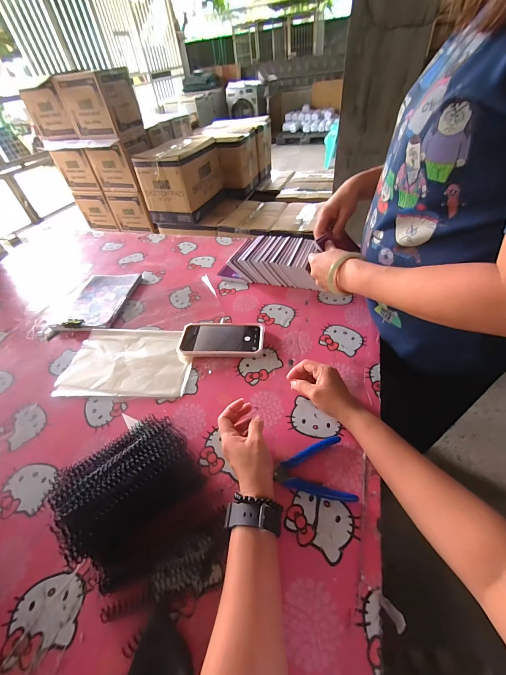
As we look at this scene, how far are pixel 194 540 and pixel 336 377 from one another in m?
0.296

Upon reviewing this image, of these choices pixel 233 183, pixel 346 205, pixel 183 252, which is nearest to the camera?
pixel 346 205

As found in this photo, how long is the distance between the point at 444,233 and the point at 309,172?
96.56 inches

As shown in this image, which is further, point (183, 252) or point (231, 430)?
point (183, 252)

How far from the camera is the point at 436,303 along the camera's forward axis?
0.335 meters

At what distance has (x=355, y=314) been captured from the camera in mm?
604

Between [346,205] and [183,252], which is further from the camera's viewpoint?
[183,252]

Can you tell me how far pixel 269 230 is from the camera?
1.644m

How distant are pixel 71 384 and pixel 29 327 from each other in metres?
0.263

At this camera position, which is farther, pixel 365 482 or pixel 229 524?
pixel 365 482

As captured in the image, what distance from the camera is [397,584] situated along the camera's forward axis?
846 mm

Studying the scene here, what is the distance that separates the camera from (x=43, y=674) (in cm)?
28.5

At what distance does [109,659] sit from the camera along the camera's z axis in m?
0.287

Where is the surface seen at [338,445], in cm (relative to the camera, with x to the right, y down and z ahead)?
(12.8, 16.2, 41.8)

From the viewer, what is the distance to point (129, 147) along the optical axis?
1721 millimetres

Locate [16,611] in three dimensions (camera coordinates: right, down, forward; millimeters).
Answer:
(-271, 314, 319)

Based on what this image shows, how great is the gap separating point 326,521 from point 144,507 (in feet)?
0.753

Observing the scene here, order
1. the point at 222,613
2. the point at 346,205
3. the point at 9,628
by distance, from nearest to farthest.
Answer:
the point at 222,613
the point at 9,628
the point at 346,205

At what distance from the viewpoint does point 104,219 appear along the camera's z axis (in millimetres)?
2061

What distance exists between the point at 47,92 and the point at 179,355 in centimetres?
203.0

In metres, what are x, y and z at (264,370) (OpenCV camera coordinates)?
(0.021, 0.062, 0.527)

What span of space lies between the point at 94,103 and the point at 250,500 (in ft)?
6.881

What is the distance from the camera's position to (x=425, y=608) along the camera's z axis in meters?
0.790
